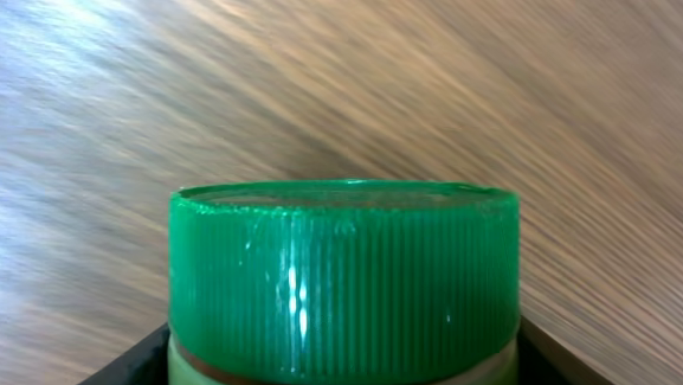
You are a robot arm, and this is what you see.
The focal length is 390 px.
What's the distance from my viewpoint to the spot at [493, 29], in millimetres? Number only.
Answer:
126
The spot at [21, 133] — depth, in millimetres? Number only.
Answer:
100
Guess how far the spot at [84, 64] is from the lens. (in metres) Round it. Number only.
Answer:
0.10
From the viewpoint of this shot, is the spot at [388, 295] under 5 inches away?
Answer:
yep
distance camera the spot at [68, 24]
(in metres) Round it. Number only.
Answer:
0.10
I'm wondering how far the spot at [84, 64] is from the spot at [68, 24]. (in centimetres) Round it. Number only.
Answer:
1
